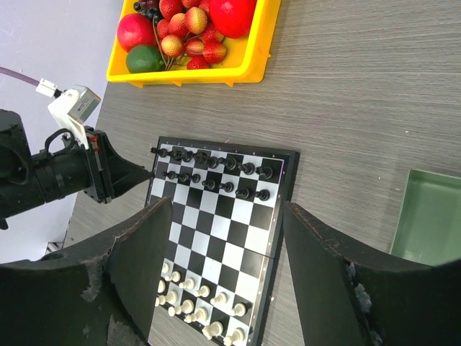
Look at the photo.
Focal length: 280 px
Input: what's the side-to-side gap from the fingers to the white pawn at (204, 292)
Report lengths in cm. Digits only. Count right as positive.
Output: -3.7
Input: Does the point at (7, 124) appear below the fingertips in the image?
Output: no
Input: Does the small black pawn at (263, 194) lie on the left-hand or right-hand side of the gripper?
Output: right
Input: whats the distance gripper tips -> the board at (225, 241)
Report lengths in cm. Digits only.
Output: 26.9
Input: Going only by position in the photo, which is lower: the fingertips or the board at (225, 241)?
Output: the board at (225, 241)
